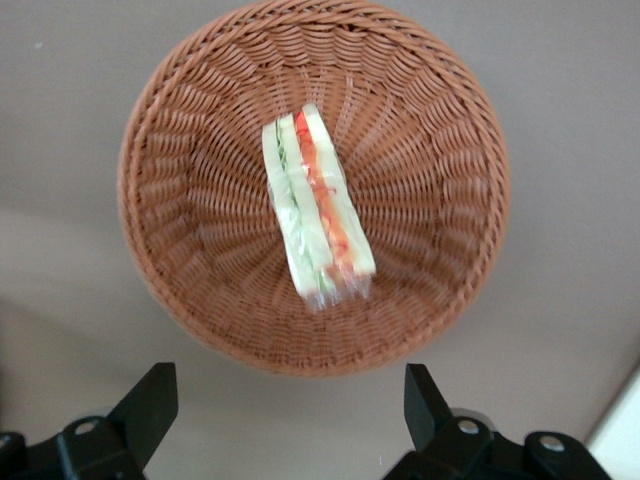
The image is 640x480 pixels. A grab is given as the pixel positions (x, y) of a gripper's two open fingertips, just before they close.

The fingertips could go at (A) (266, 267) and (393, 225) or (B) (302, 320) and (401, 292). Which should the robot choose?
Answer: A

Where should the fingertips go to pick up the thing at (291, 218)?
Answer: [[276, 260], [375, 216]]

